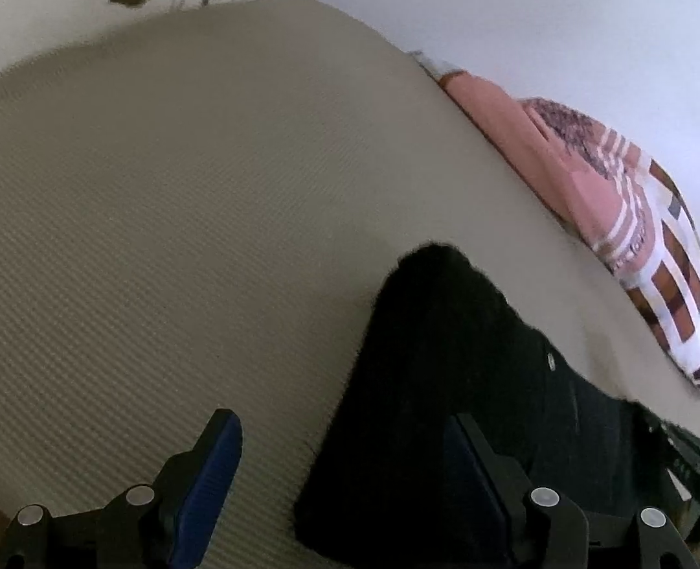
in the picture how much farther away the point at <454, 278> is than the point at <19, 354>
67 millimetres
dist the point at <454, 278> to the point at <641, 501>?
289 millimetres
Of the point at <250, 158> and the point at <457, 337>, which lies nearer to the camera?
The point at <457, 337>
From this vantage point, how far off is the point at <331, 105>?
313 millimetres
